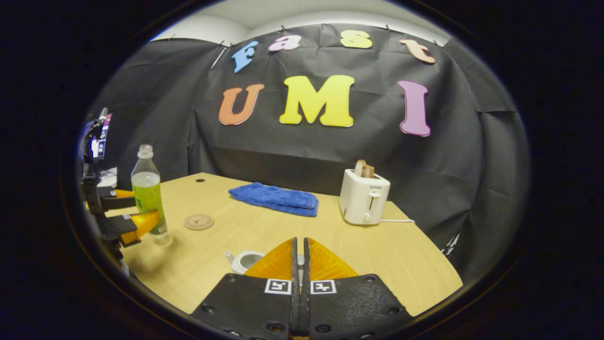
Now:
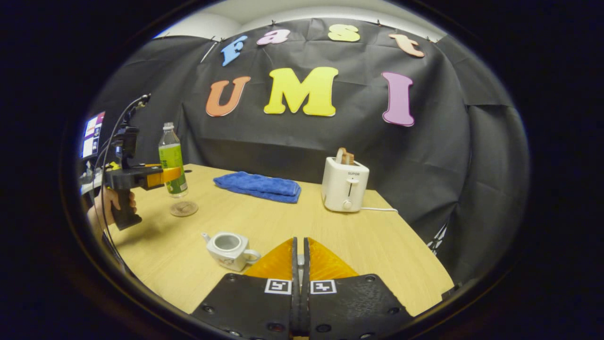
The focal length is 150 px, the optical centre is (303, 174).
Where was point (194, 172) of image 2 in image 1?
[207, 182]
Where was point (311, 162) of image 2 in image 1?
[328, 173]
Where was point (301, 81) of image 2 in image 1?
[317, 90]
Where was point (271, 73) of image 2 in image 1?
[285, 81]
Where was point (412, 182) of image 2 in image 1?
[428, 192]
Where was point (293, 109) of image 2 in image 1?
[310, 119]
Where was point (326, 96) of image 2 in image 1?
[343, 106]
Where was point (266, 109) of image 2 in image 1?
[282, 119]
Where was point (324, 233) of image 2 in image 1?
[345, 245]
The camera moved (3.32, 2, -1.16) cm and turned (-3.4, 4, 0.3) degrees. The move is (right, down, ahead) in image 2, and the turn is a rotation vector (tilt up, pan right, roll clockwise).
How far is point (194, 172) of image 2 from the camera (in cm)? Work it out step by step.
In image 1: (207, 182)
Lens distortion: too large to triangulate
Estimated depth ≈ 68.1 cm
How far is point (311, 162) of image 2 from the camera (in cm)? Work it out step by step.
In image 1: (328, 173)
Lens distortion: small
Without the rotation = (328, 173) rotated by (3.4, -4, -0.3) degrees = (317, 164)
Parallax in x = 317 - 311 = 6 px, too small to triangulate
Estimated depth ≈ 69.2 cm
